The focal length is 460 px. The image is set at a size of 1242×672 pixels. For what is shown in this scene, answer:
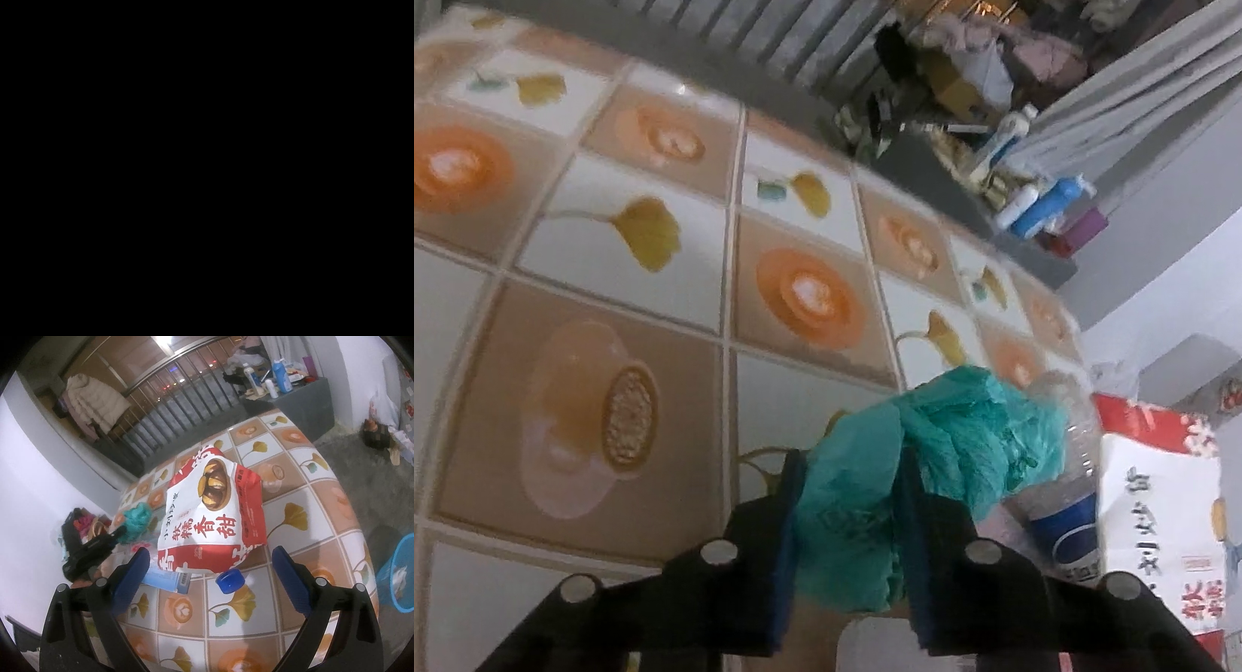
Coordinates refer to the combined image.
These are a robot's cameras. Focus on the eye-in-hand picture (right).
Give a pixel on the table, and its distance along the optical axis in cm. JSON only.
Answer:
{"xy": [580, 271], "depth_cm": 16.8}

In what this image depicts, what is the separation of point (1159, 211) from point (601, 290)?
141.4cm

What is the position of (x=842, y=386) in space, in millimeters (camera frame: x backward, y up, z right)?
(-218, -23, 7)

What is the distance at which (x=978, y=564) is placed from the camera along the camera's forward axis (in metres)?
0.071

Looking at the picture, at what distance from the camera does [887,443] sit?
0.116 metres

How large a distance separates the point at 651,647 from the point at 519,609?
7.5cm

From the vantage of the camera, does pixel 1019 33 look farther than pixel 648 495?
Yes

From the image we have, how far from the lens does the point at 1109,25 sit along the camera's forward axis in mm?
1175

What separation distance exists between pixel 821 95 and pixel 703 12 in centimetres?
68.1

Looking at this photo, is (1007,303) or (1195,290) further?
(1195,290)

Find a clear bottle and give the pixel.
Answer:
[1065, 496]

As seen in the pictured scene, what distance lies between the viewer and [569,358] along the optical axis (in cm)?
14.5

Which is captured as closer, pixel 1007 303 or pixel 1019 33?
pixel 1007 303

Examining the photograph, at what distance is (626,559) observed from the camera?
11.8 centimetres

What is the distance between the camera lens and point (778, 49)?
5.772 ft

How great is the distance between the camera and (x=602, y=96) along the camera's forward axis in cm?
24.3

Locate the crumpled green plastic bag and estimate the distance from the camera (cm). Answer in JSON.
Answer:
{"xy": [978, 442], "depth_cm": 12.4}

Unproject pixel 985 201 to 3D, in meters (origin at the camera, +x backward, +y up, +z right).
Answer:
(-0.876, 0.276, 0.318)

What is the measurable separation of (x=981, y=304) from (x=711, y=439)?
10.64 inches

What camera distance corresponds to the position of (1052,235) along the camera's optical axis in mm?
1060
